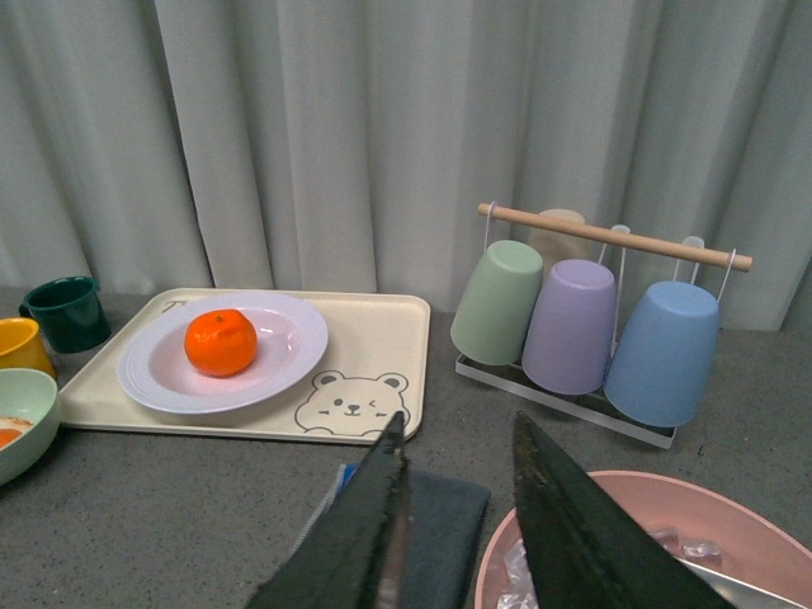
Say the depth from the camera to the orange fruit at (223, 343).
53cm
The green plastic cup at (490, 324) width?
7cm
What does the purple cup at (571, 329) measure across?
7cm
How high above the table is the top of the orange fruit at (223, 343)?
7cm
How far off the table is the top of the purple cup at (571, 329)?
16cm
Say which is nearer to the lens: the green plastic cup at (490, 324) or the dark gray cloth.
The dark gray cloth
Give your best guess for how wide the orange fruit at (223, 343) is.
7cm
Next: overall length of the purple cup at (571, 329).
12cm
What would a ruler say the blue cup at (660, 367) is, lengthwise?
12cm
